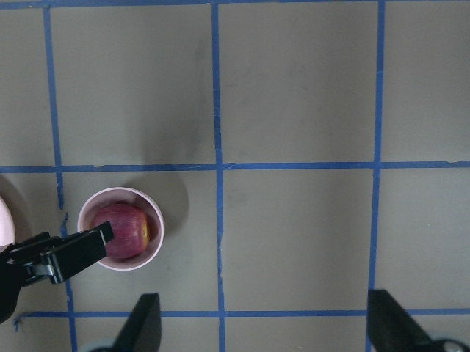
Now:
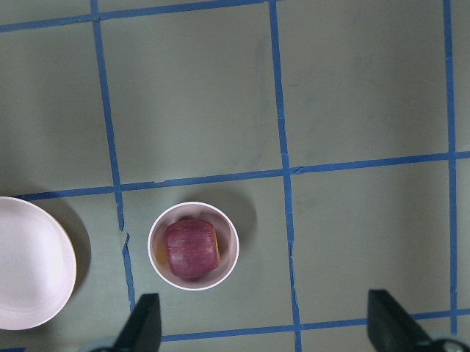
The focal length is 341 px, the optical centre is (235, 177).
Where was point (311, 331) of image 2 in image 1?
[235, 318]
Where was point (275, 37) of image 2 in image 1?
[215, 38]
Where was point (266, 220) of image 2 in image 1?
[197, 211]
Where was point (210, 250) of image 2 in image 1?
[134, 233]
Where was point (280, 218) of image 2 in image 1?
[210, 210]
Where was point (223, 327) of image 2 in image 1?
hidden
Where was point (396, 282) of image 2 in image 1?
[317, 279]
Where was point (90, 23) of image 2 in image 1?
[41, 10]
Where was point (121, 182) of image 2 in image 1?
[62, 164]
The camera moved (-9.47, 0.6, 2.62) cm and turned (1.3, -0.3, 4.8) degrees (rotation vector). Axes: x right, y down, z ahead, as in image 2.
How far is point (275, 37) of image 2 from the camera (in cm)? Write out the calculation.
Match in image 1: (215, 38)
Lens distortion: small
Corrected for the turn = (215, 38) rotated by (-1.3, 0.3, -4.8) degrees = (206, 49)
Parallax in x = 206 - 275 = -69 px
Pixels from centre = 206 - 235 = -29 px
Depth = (focal length * move right - pixels from centre * move ahead) / parallax = (341 * (-9.47) - (-29) * 2.62) / (-69) = (-3229.27 - (-75.98)) / (-69) = -3153.29 / (-69) = 45.7 cm
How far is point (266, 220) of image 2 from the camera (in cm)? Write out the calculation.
Match in image 1: (197, 211)
Lens distortion: small
Corrected for the turn = (197, 211) rotated by (-1.3, 0.3, -4.8) degrees = (202, 222)
Parallax in x = 202 - 266 = -64 px
Pixels from centre = 202 - 235 = -33 px
Depth = (focal length * move right - pixels from centre * move ahead) / parallax = (341 * (-9.47) - (-33) * 2.62) / (-64) = (-3229.27 - (-86.46)) / (-64) = -3142.81 / (-64) = 49.1 cm
